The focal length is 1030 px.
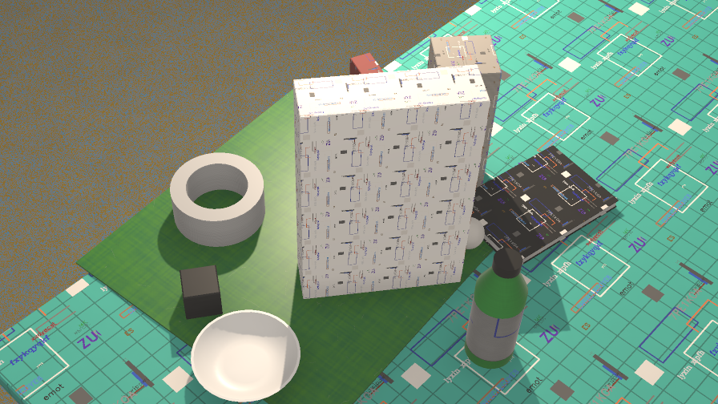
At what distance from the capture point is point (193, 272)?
1.187 meters

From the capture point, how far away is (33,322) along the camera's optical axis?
1188mm

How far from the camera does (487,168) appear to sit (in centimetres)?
137.3

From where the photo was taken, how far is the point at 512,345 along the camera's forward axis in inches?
45.05

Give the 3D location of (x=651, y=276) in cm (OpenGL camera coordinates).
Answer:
(35.5, -9.1, -125.9)

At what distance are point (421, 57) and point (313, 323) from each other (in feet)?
1.642

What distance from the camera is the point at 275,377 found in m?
1.139

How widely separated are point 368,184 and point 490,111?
0.757 ft

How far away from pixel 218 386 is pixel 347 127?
326 millimetres

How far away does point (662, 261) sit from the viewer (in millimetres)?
1275

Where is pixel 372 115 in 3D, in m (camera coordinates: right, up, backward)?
(0.013, 0.085, -1.011)

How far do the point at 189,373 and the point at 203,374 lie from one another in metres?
0.027

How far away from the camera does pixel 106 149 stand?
7.344 ft

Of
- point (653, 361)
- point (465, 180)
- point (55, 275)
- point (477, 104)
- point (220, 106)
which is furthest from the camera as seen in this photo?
point (220, 106)

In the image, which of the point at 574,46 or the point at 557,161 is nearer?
the point at 557,161

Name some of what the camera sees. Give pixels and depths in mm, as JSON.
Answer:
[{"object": "cube", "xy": [200, 292], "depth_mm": 1168}, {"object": "bottle", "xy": [497, 311], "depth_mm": 1084}, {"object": "bowl", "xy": [245, 356], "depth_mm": 1158}]

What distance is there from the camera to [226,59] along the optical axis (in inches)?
96.33

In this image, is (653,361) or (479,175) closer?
(653,361)
